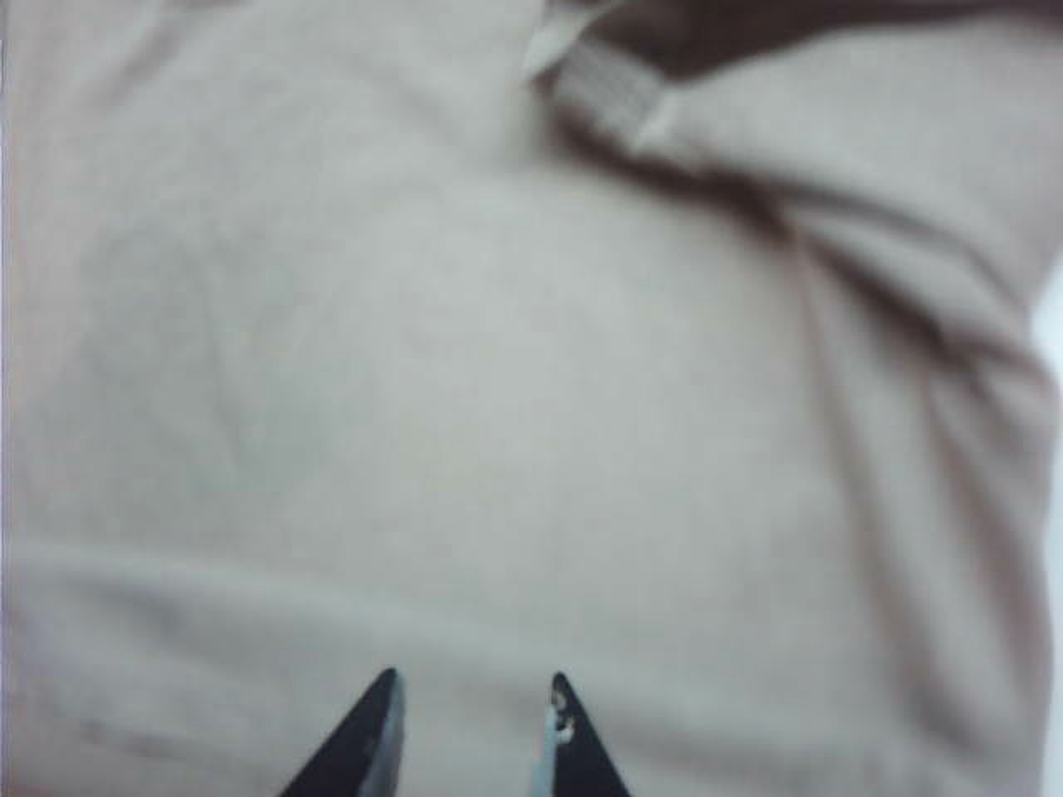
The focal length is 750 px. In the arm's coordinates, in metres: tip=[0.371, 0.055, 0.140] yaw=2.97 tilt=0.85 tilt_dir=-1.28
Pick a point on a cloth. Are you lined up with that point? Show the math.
Cloth: at (625, 374)
Spot straight below the gripper: (698, 619)
Offset right in the picture ≈ -0.017 m
Offset up in the picture ≈ 0.062 m
Picture right, in the arm's axes = (cos(yaw), sin(yaw)) = (cos(2.97), sin(2.97)) = (-0.985, 0.171)
Picture up, in the arm's axes = (-sin(yaw), cos(yaw)) = (-0.171, -0.985)
Move = offset right * picture right + offset up * picture up = -0.017 * (-0.985, 0.171) + 0.062 * (-0.171, -0.985) = (0.006, -0.064) m
Goal = tip + move = (0.371, 0.055) + (0.006, -0.064) = (0.377, -0.009) m
Distance to move = sqrt(0.006^2 + (-0.064)^2) = 0.064 m
Lined up (within 0.02 m)? 0.064 >= 0.02, so no
